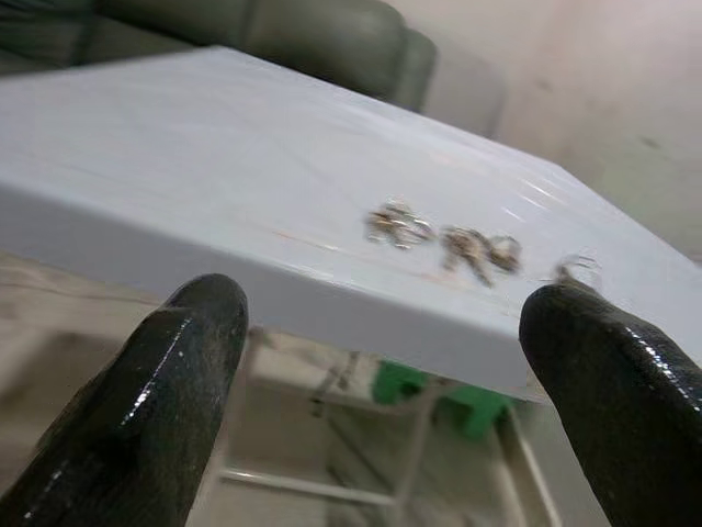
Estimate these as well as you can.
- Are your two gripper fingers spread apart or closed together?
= My gripper fingers are spread apart.
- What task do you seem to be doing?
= I seem to be reaching for the small metal items, which look like keys, perhaps to pick them up.
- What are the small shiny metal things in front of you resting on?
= A white tabletop
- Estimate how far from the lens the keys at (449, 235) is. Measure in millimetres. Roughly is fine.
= 352
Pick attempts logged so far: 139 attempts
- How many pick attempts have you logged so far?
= I have logged 139 pick attempts so far.
